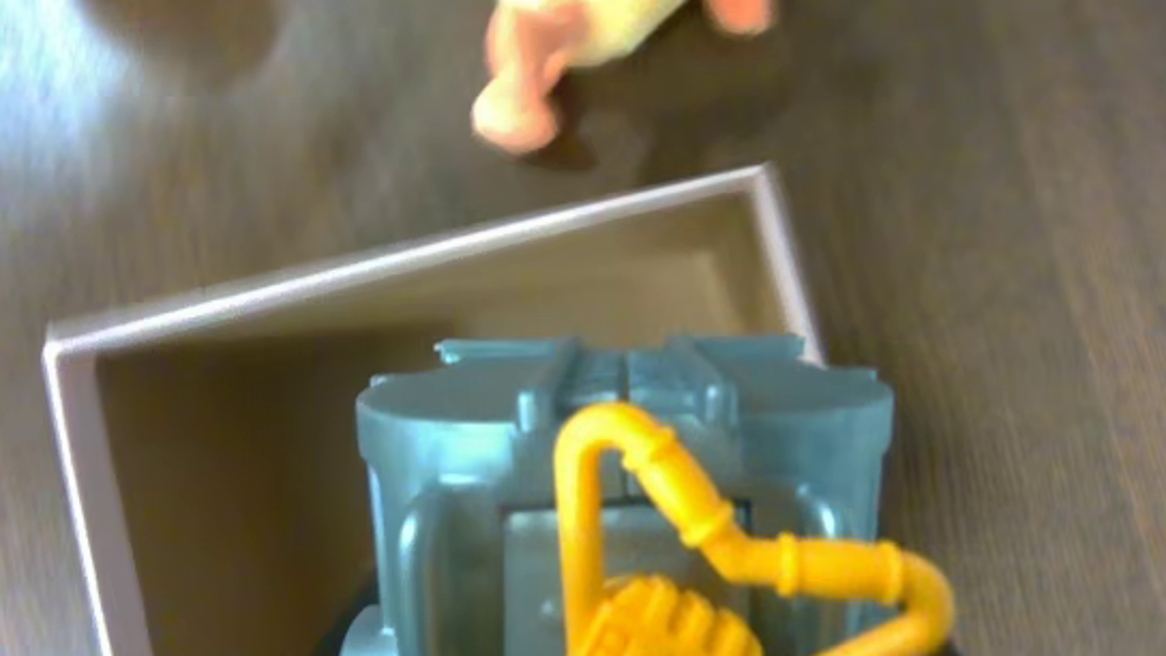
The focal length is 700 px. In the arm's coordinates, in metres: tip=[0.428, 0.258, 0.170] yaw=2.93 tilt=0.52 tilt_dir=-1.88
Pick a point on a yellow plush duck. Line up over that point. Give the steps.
Yellow plush duck: pixel (584, 9)
Spot straight below the gripper: (595, 473)
Gap right in the picture ≈ -0.006 m
Gap up in the picture ≈ 0.162 m
Picture right, in the arm's axes = (cos(yaw), sin(yaw)) = (cos(2.93), sin(2.93)) = (-0.978, 0.210)
Picture up, in the arm's axes = (-sin(yaw), cos(yaw)) = (-0.210, -0.978)
Move = gap right · picture right + gap up · picture up = -0.006 · (-0.978, 0.210) + 0.162 · (-0.210, -0.978) = (-0.028, -0.160) m
Goal = tip + move = (0.428, 0.258) + (-0.028, -0.160) = (0.400, 0.098) m
Distance to move = √((-0.028)² + (-0.160)²) = 0.162 m
Lined up before the move (within 0.02 m)? 0.162 ≥ 0.02, so no
